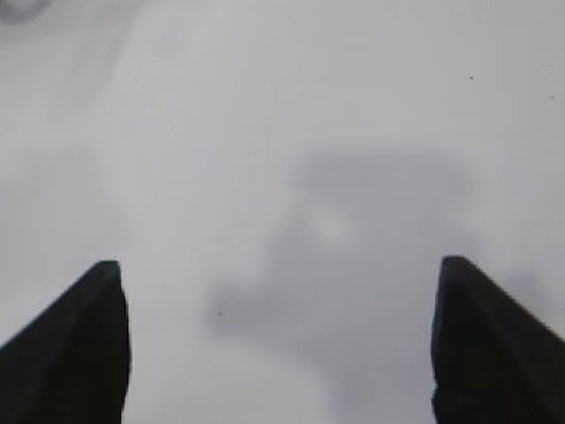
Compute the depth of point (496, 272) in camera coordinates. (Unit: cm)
39.4 cm
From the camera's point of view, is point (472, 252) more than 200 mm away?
yes
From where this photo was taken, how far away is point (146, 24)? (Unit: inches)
18.1 in
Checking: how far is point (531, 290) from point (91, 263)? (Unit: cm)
24.1 cm
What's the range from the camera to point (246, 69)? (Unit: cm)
44.9 cm
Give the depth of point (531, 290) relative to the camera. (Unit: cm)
39.1 cm
